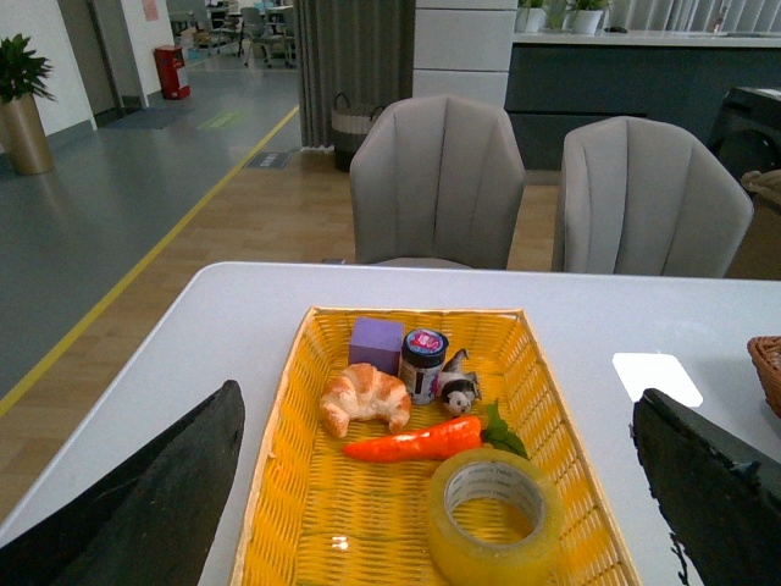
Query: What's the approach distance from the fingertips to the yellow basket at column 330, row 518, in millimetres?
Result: Roughly 202 mm
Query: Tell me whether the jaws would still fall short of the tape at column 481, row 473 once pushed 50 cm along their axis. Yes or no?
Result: No
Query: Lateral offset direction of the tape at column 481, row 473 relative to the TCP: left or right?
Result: Right
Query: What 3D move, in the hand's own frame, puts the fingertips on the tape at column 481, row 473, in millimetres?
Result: Right: 75 mm, then down: 288 mm, then forward: 227 mm
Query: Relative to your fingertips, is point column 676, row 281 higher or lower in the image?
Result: Higher
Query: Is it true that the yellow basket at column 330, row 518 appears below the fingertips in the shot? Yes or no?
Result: Yes
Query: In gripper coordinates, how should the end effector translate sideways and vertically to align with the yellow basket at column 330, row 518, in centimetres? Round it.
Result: Left: 6 cm, then down: 32 cm
